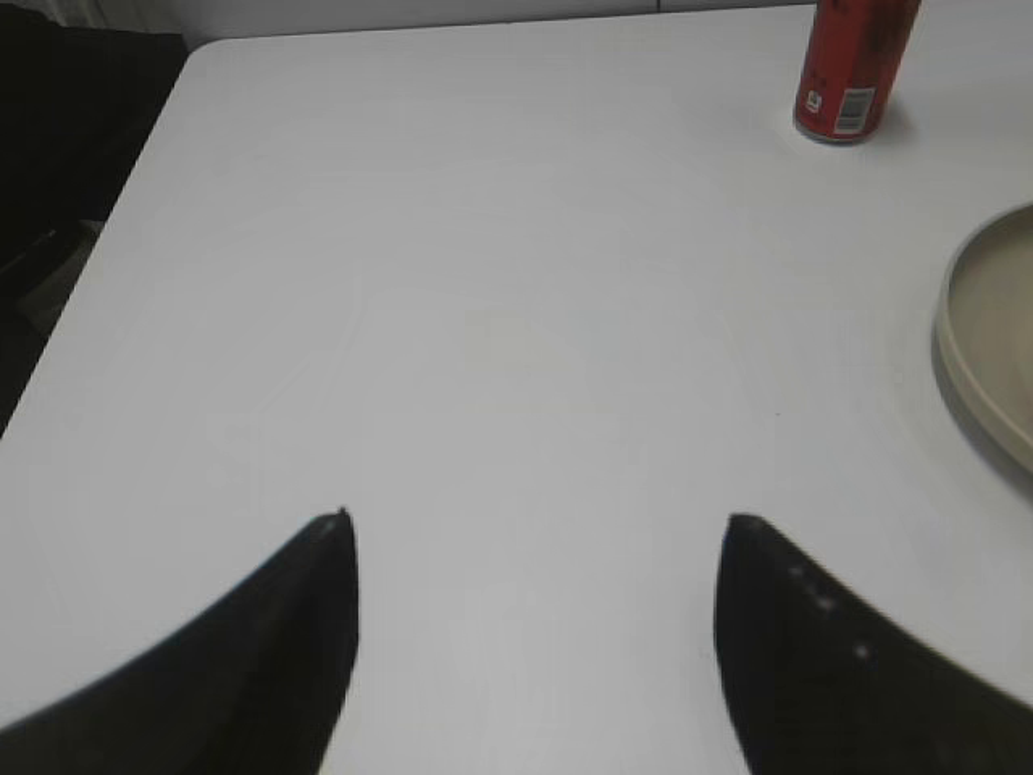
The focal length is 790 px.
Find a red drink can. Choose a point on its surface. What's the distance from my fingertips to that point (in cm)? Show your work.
Where the fingertips would meet: pixel (535, 579), depth ≈ 12.0 cm
Red drink can: pixel (851, 68), depth ≈ 49.4 cm
Forward = object depth - fingertip depth = 49.4 - 12.0 = 37.4 cm
Right of the fingertips ≈ 20.2 cm
Down from the fingertips ≈ -21.6 cm
Straight-line distance = sqrt(forward^2 + right^2 + down^2) = sqrt(37.4^2 + 20.2^2 + (-21.6)^2) = 47.7 cm
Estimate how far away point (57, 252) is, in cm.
88.4
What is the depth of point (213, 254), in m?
0.50
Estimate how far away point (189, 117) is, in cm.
59.8
